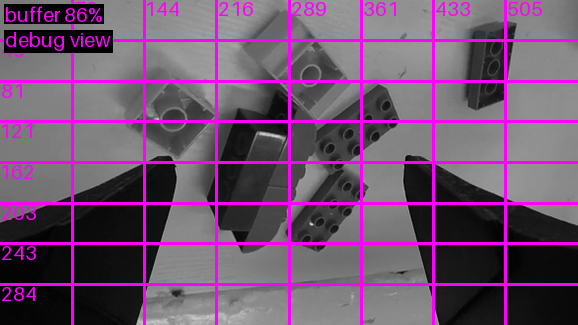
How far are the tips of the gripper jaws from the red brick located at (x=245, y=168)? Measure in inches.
2.5
